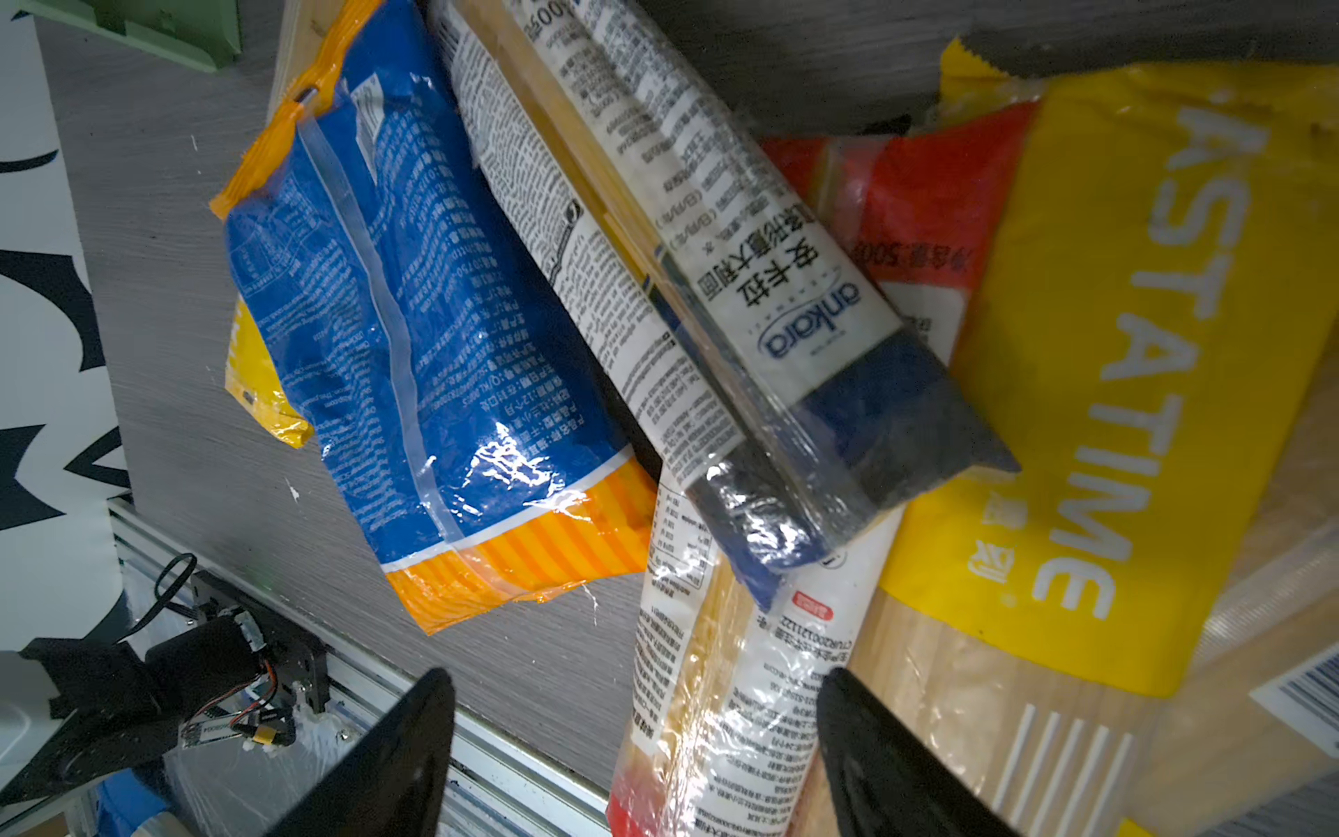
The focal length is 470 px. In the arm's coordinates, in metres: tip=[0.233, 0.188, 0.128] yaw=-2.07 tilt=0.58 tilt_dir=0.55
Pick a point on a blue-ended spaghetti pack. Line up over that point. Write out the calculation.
Blue-ended spaghetti pack: at (761, 290)
Where the gripper would land: (724, 568)
Gap right in the image ≈ 0.008 m
Gap up in the image ≈ 0.076 m
Image right, in the arm's axes = (cos(yaw), sin(yaw)) = (cos(-2.07), sin(-2.07)) = (-0.479, -0.878)
Image up, in the arm's axes = (-sin(yaw), cos(yaw)) = (0.878, -0.479)
Move = gap right × image right + gap up × image up = 0.008 × (-0.479, -0.878) + 0.076 × (0.878, -0.479) = (0.063, -0.043) m
Target = tip + move = (0.233, 0.188) + (0.063, -0.043) = (0.296, 0.145) m
Length of the move = √(0.063² + (-0.043)²) = 0.076 m
Lined up before the move (within 0.02 m)? 0.076 ≥ 0.02, so no
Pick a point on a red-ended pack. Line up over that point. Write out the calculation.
Red-ended pack: at (724, 689)
Where the gripper would land: (724, 568)
Gap right in the image ≈ -0.002 m
Gap up in the image ≈ -0.048 m
Image right, in the arm's axes = (cos(yaw), sin(yaw)) = (cos(-2.07), sin(-2.07)) = (-0.479, -0.878)
Image up, in the arm's axes = (-sin(yaw), cos(yaw)) = (0.878, -0.479)
Move = gap right × image right + gap up × image up = -0.002 × (-0.479, -0.878) + (-0.048) × (0.878, -0.479) = (-0.041, 0.025) m
Target = tip + move = (0.233, 0.188) + (-0.041, 0.025) = (0.192, 0.213) m
Length of the move = √((-0.041)² + 0.025²) = 0.048 m
Lined up before the move (within 0.02 m)? 0.048 ≥ 0.02, so no
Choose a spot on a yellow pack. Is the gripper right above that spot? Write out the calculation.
Yellow pack: at (1123, 363)
Where the gripper would land: (724, 568)
Gap right in the image ≈ 0.088 m
Gap up in the image ≈ 0.060 m
Image right, in the arm's axes = (cos(yaw), sin(yaw)) = (cos(-2.07), sin(-2.07)) = (-0.479, -0.878)
Image up, in the arm's axes = (-sin(yaw), cos(yaw)) = (0.878, -0.479)
Move = gap right × image right + gap up × image up = 0.088 × (-0.479, -0.878) + 0.060 × (0.878, -0.479) = (0.011, -0.106) m
Target = tip + move = (0.233, 0.188) + (0.011, -0.106) = (0.244, 0.082) m
Length of the move = √(0.011² + (-0.106)²) = 0.107 m
Lined up (within 0.02 m)? 0.107 ≥ 0.02, so no
